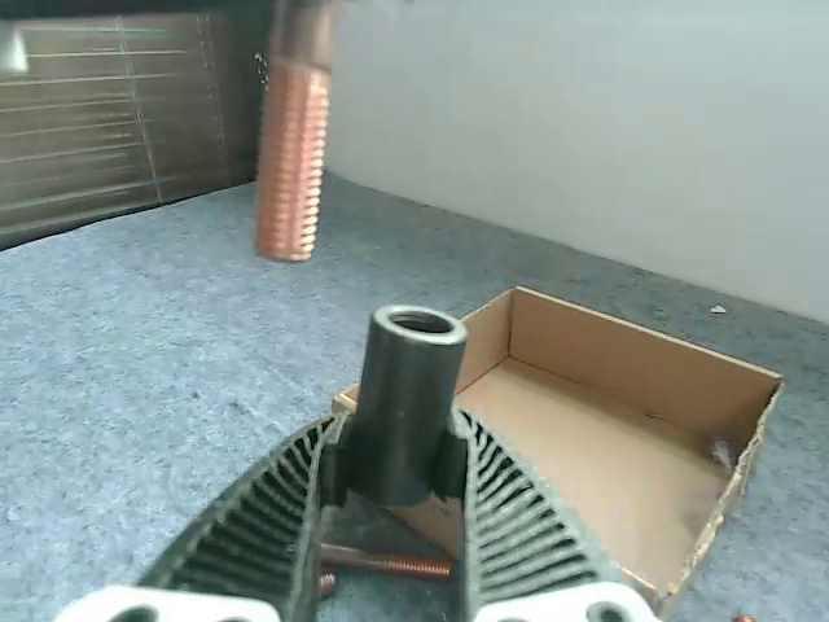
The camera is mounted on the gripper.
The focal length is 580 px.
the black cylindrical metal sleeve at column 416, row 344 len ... 3.9 centimeters.
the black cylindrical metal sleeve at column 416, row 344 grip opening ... 1.8 centimeters.
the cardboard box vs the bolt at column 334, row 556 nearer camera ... The bolt.
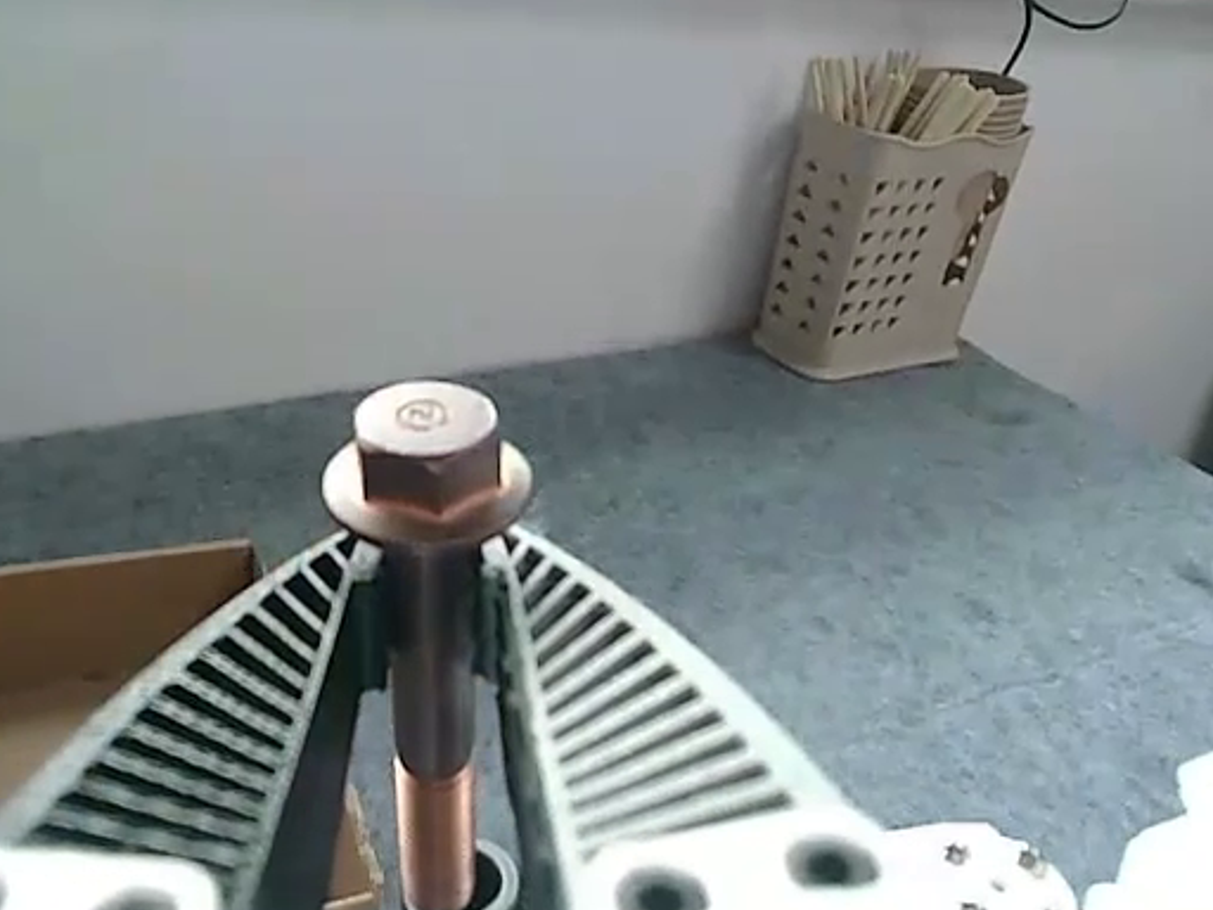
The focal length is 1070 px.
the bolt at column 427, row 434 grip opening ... 1.5 centimeters.
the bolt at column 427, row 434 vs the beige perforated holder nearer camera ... The bolt.
